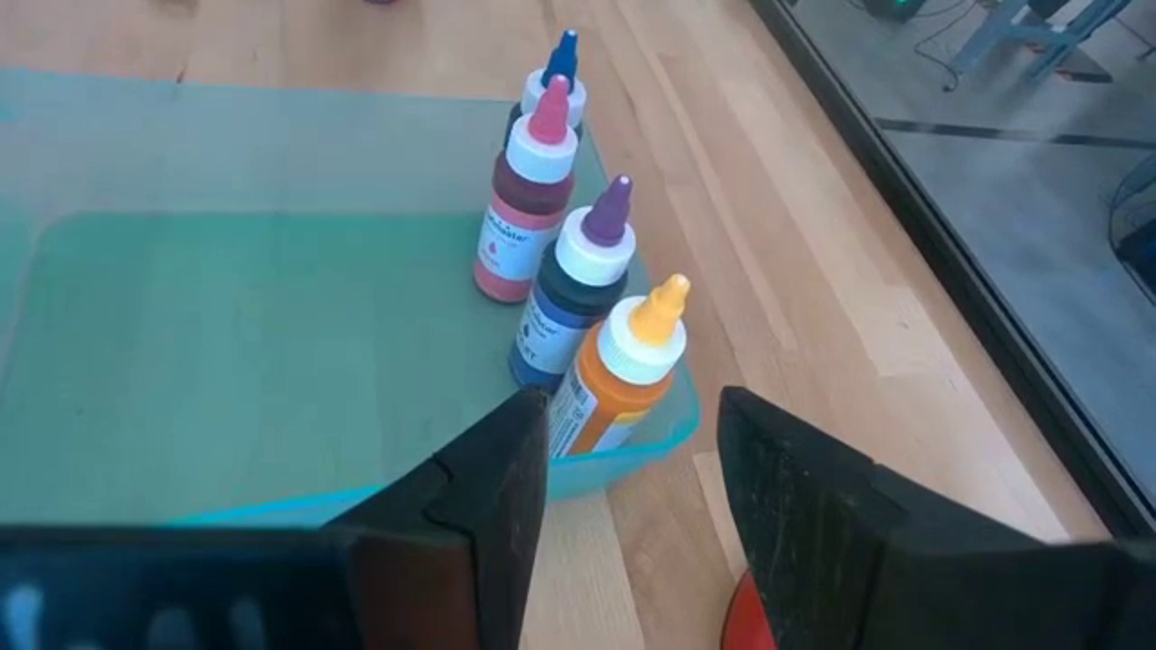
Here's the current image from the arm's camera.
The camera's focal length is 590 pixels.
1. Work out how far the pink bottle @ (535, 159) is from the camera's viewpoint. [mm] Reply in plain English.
In camera coordinates, the pink bottle @ (535, 159) has a depth of 233mm.
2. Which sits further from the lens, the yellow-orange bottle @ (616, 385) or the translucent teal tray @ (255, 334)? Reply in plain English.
As for the translucent teal tray @ (255, 334) and the yellow-orange bottle @ (616, 385), the farther away is the translucent teal tray.
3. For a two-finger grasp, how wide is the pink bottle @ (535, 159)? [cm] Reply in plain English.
The physical width of the pink bottle @ (535, 159) comes out to 3.3cm.
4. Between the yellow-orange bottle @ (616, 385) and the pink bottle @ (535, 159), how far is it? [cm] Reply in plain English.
The actual distance between the pink bottle @ (535, 159) and the yellow-orange bottle @ (616, 385) is close to 9.7cm.
